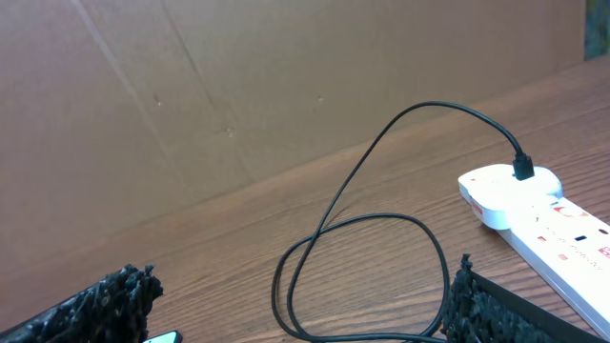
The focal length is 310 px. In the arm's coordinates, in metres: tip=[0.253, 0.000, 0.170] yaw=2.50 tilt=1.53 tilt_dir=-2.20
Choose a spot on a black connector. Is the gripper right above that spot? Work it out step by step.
Black connector: at (521, 163)
Where the gripper would land: below the picture
Gap right in the picture ≈ 0.163 m
Gap up in the picture ≈ 0.175 m
Picture right, in the arm's axes = (cos(yaw), sin(yaw)) = (cos(2.50), sin(2.50)) = (-0.801, 0.598)
Picture up, in the arm's axes = (-sin(yaw), cos(yaw)) = (-0.598, -0.801)
Move = gap right × picture right + gap up × picture up = 0.163 × (-0.801, 0.598) + 0.175 × (-0.598, -0.801) = (-0.235, -0.043) m
New position = tip + move = (0.253, 0.000) + (-0.235, -0.043) = (0.018, -0.043) m
Length of the move = √((-0.235)² + (-0.043)²) = 0.239 m
Lined up (within 0.02 m)? 0.239 ≥ 0.02, so no
